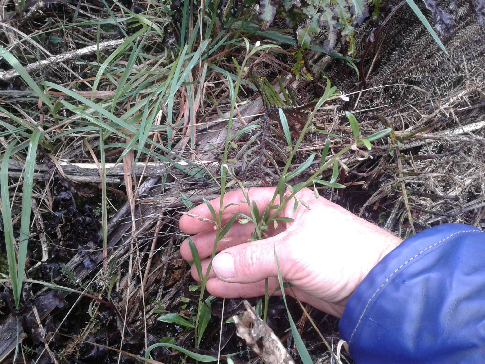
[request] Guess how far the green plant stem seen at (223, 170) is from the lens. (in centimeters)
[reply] Somewhere near 26.5 cm.
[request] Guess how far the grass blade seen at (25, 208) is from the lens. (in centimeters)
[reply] Somewhere near 29.5 cm.
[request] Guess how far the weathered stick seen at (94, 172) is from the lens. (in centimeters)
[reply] Somewhere near 34.4 cm.
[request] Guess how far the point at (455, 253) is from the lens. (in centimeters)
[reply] Somewhere near 25.9 cm.
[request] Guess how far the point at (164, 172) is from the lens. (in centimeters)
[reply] Somewhere near 34.6 cm.
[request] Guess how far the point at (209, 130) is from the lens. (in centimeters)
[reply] Somewhere near 36.4 cm.
